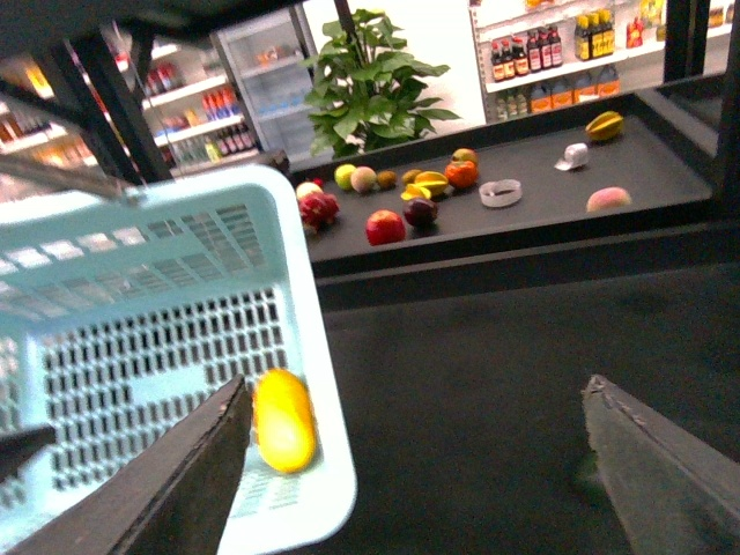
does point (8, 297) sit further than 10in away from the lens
yes
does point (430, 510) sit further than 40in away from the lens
no
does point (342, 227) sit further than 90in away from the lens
no
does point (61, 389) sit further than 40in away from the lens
no
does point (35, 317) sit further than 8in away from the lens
yes
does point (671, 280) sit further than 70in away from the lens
no
